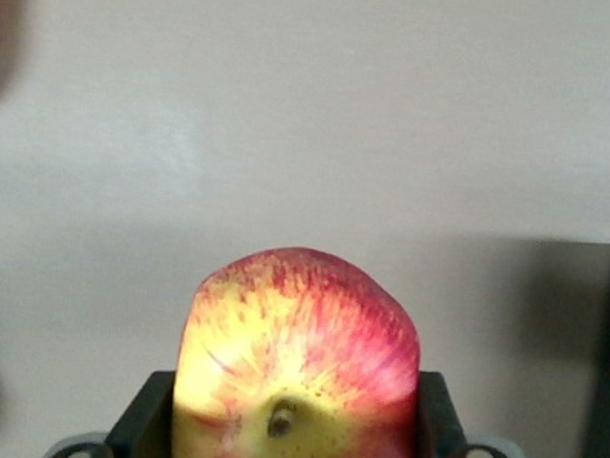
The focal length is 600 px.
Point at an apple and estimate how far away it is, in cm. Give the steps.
Location: (294, 392)
Opposite edges: (175, 389), (415, 402)
Size in the image = √((415 - 175)² + (402 - 389)²) = 240 px
Real size ≈ 5.8 cm
Depth = focal length × real size / size in the image = 600 × 5.8 / 240 = 14.5 cm
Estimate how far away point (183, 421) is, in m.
0.138
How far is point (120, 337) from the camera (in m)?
0.382
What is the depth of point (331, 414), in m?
0.137
